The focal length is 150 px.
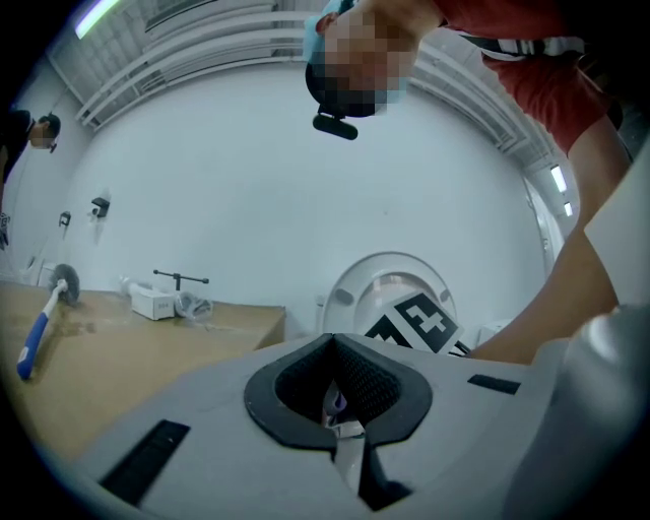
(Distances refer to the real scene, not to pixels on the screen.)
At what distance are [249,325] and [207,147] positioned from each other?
842 millimetres

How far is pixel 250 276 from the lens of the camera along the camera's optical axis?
0.49 metres

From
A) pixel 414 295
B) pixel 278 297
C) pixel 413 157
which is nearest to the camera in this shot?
pixel 414 295

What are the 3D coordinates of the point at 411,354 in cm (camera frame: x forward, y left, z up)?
(7.1, -4.7, -5.3)

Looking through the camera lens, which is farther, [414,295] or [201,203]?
[201,203]

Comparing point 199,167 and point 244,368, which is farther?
point 199,167

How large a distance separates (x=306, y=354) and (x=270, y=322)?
296 millimetres

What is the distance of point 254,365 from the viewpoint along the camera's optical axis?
2.51 inches

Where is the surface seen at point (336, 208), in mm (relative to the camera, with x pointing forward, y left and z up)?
(580, -35, 197)

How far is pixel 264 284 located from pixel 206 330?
26.8cm

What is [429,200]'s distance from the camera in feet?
2.21

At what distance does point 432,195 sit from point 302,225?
69.2cm

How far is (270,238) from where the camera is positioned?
520mm

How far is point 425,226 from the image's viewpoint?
638mm

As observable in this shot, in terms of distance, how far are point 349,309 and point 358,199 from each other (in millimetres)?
470

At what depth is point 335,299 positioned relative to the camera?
29.7cm

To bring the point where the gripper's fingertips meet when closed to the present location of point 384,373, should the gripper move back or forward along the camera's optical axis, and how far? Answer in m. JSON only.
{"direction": "back", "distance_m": 0.050}

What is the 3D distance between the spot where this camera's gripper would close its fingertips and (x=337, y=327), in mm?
191

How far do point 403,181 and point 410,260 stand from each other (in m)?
0.53

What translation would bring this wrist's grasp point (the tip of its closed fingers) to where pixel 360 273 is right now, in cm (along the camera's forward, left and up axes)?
(21.3, -6.1, 2.2)

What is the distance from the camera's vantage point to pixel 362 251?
56.7 cm

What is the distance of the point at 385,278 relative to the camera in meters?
0.33

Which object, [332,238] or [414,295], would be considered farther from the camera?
[332,238]

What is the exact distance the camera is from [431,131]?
2.703 feet

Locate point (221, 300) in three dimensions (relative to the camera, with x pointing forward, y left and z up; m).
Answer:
(0.456, 0.362, -0.141)

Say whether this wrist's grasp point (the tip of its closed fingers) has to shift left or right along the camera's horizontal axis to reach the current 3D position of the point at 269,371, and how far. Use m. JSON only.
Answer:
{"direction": "left", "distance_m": 0.035}

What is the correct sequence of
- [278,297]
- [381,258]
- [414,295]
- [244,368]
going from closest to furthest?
[244,368], [414,295], [381,258], [278,297]
